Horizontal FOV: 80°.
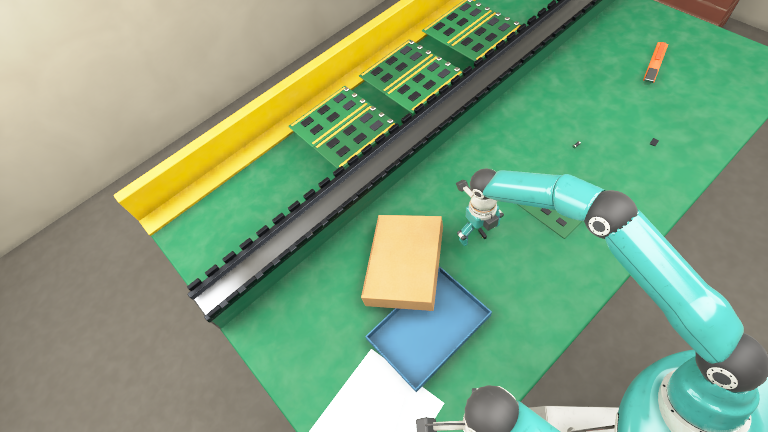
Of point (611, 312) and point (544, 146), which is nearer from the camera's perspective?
point (544, 146)

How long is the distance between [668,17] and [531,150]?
2.661 feet

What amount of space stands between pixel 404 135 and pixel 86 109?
1738 mm

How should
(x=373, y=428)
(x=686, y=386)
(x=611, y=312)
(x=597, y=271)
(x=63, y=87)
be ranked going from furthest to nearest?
(x=63, y=87), (x=611, y=312), (x=597, y=271), (x=373, y=428), (x=686, y=386)

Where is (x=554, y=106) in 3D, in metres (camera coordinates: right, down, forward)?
(0.560, -0.360, 1.513)

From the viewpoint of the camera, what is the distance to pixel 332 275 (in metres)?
1.282

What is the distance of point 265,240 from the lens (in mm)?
1264

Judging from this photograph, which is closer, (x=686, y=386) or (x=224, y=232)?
(x=686, y=386)

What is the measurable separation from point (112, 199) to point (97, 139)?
0.334 m

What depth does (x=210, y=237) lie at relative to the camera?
1.393m

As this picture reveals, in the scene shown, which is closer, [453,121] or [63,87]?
[453,121]

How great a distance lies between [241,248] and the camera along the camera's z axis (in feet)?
4.042

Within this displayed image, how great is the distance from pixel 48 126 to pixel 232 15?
105.1cm

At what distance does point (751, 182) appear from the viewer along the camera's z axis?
213.7cm

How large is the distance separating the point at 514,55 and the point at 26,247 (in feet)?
8.376

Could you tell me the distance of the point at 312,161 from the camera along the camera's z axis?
1.504 m

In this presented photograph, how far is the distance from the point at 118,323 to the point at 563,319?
1.941 m

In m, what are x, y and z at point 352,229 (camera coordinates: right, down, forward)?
(-0.092, 0.040, 1.353)

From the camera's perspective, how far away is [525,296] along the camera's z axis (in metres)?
1.190

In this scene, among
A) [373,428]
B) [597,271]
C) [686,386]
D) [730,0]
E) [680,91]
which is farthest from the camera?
[730,0]

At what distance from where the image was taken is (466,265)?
1.253 metres

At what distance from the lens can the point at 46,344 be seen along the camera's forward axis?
2.101 meters

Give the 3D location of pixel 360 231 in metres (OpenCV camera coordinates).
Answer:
(-0.069, 0.045, 1.346)
